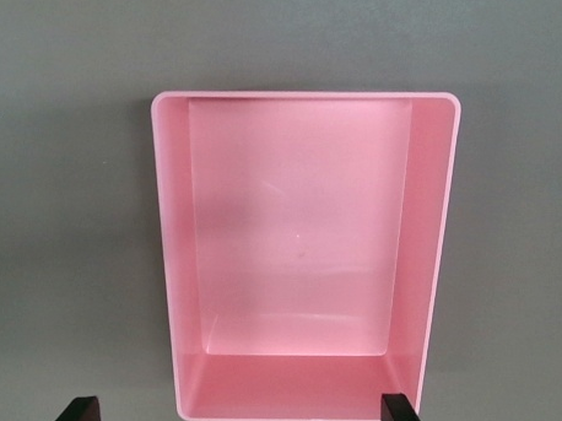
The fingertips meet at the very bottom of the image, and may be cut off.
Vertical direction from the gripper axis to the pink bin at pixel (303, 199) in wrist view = up
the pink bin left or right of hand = right
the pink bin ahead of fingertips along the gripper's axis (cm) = 33.8
